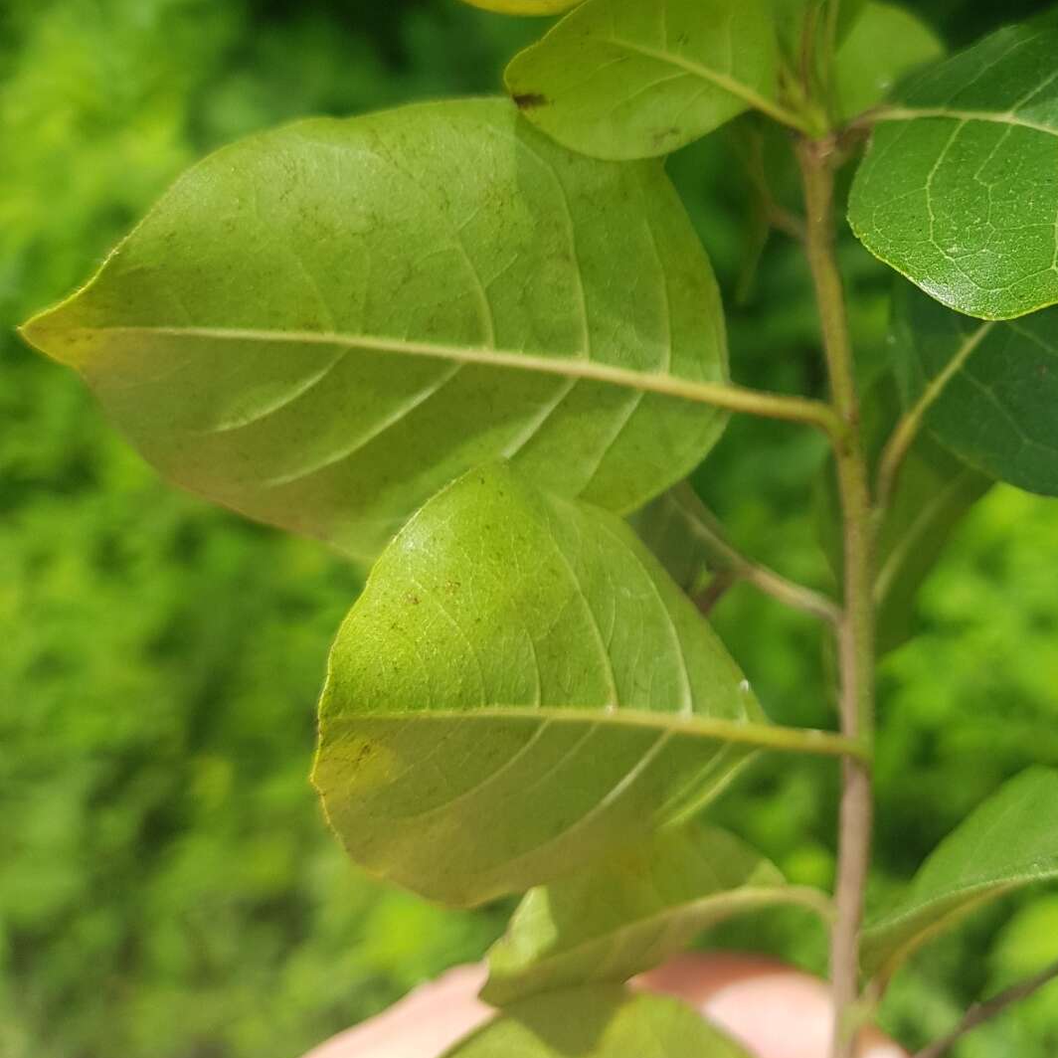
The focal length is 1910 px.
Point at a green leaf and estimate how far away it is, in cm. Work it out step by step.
Position in the image: (404, 320)
Opposite edges: (25, 333), (715, 308)
Size in the image = √((715 − 25)² + (333 − 308)²) = 690 px
Physical size ≈ 5.3 cm
Depth = focal length × physical size / size in the image = 1910 × 5.3 / 690 = 14.7 cm
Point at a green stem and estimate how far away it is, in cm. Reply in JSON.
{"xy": [854, 619], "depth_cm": 17.3}
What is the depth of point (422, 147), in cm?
14.4
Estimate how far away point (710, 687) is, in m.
0.16
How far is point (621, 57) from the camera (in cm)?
13.8
